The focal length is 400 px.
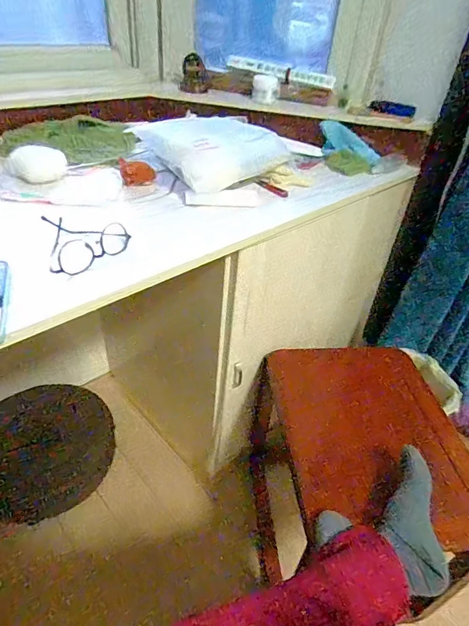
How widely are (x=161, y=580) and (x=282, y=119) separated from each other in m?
1.345

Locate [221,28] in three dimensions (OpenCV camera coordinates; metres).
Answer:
(-0.041, -0.866, 1.226)

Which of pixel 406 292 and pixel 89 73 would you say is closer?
pixel 89 73

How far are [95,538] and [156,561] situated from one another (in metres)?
0.192

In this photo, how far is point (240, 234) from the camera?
0.750 metres

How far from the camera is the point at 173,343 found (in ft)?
4.693

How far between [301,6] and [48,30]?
2.149ft

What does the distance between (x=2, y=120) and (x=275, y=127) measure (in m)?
0.678

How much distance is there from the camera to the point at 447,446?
0.780 metres

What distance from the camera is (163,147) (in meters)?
0.790

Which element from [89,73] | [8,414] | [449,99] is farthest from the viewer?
[8,414]

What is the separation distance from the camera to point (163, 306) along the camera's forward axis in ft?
4.644

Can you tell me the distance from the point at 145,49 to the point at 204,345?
0.910m

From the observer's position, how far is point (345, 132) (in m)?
1.046

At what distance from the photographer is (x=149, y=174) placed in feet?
2.694

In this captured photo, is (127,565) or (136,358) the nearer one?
(127,565)

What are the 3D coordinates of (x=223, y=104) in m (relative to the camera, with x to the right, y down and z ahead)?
(-0.030, -0.580, 1.120)

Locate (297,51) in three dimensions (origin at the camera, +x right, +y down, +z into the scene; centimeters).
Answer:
(17.7, -73.0, 112.6)

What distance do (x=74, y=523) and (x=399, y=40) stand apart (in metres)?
1.537

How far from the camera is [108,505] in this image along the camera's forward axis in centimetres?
118.4

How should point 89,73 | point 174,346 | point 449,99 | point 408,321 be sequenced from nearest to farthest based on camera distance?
1. point 449,99
2. point 89,73
3. point 408,321
4. point 174,346

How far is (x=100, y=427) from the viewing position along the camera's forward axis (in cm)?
123.9

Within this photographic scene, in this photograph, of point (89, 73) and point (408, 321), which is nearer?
point (89, 73)
